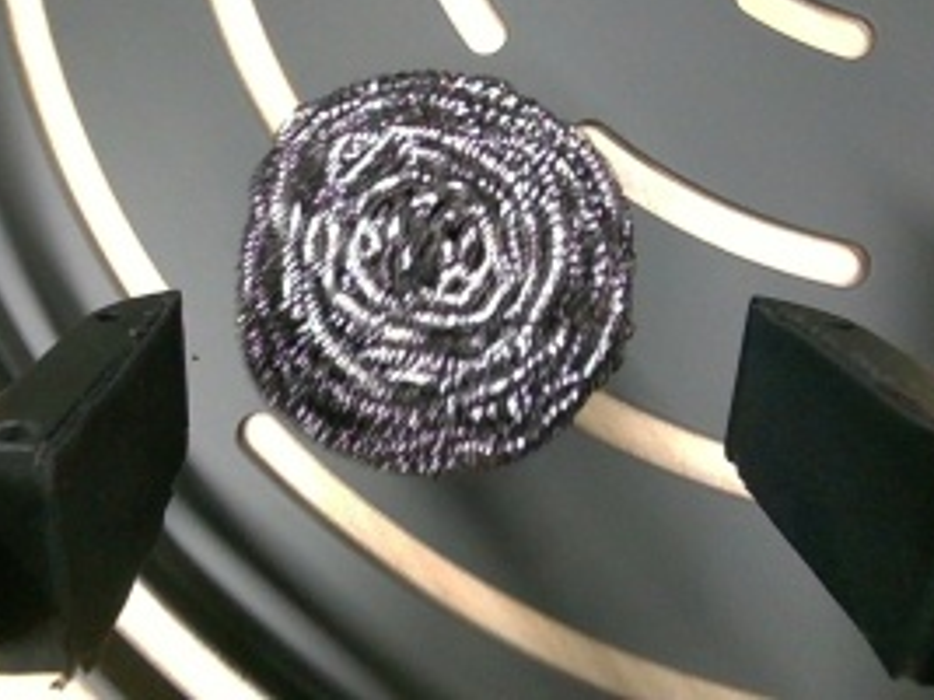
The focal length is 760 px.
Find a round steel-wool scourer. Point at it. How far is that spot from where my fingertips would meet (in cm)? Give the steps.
Where the fingertips would meet: pixel (443, 338), depth ≈ 11.2 cm
Round steel-wool scourer: pixel (439, 271), depth ≈ 10.1 cm
Ahead = object depth - fingertip depth = 10.1 - 11.2 = -1.1 cm
Right of the fingertips ≈ -0.1 cm
Down from the fingertips ≈ -1.0 cm
Distance = √(ahead² + right² + down²) = √((-1.1)² + (-0.1)² + (-1.0)²) = 1.5 cm
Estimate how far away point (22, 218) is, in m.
0.147
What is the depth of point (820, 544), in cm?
8.1
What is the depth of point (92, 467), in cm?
7.1
